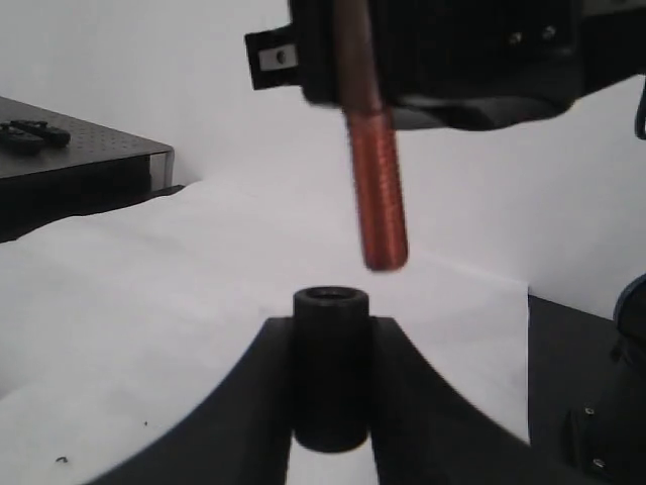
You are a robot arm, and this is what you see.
From the lens, the upright sleeve at (332,327) is about 10.3 cm away.
Of the black sleeve at (332,369) and the surface at (421,296), the camera is closer to the black sleeve at (332,369).
The surface at (500,258) appears at a camera distance of 73.6 cm.
The z-distance from the camera to the threaded copper bolt at (375,172) is 13.4 cm.
Between the surface at (235,337) and the surface at (497,298), the one closer to the camera is the surface at (235,337).
From where the picture was taken, the surface at (285,103) is about 79.4 cm away.
